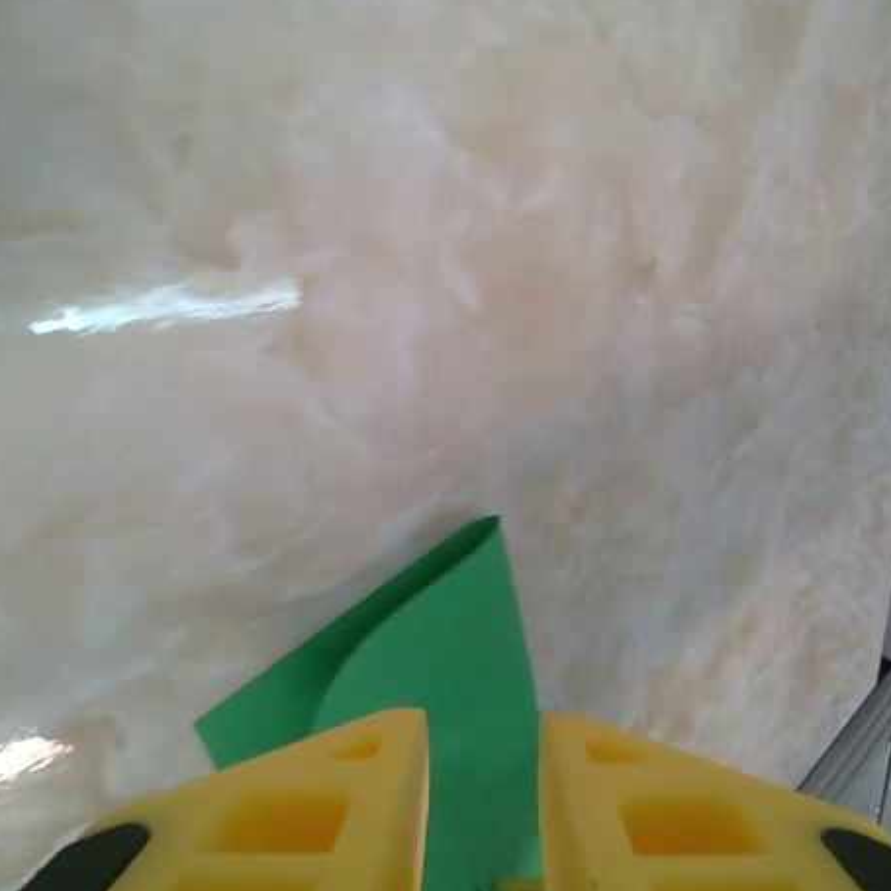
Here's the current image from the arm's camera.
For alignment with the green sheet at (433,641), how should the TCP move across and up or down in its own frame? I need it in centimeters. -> left by 1.4 / down by 6.4
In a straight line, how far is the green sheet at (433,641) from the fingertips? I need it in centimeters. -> 11.9
